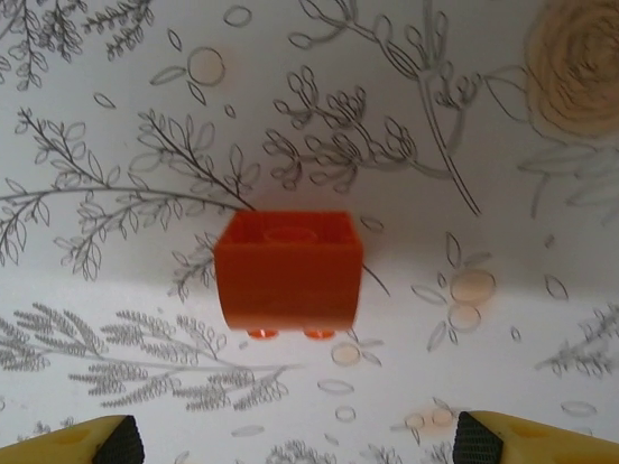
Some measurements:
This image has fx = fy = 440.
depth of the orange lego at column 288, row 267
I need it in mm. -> Approx. 94 mm.
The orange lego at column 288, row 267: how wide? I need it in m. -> Approx. 0.031 m.
